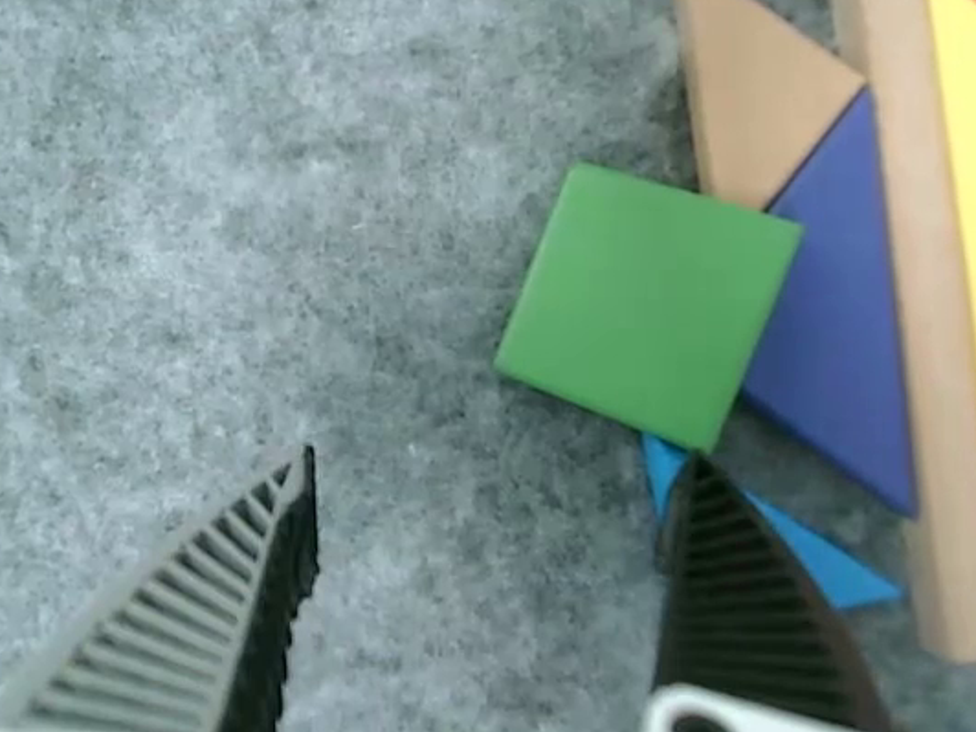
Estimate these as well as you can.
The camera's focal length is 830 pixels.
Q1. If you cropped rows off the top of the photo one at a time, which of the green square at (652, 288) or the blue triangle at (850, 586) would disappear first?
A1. The green square

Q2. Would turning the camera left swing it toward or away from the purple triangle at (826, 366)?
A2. Away from

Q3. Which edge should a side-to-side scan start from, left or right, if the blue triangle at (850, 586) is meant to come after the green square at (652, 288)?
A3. Left

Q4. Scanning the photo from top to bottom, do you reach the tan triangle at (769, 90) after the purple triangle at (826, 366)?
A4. No

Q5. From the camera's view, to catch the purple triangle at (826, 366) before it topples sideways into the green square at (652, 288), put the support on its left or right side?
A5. Left

